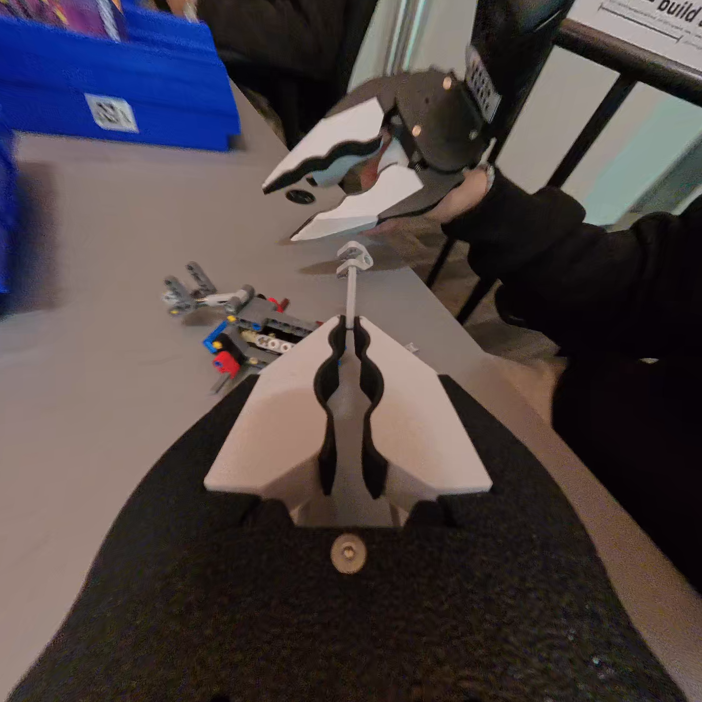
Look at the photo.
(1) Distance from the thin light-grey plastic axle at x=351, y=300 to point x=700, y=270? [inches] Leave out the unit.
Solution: 11.5
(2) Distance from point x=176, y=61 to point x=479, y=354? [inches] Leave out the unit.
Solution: 18.5
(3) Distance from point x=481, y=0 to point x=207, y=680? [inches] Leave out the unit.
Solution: 10.5
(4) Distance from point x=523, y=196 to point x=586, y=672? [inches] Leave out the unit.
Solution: 12.6
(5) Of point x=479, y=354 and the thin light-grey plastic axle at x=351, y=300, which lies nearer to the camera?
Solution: thin light-grey plastic axle at x=351, y=300
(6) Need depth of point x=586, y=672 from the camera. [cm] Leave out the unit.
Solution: 3.8
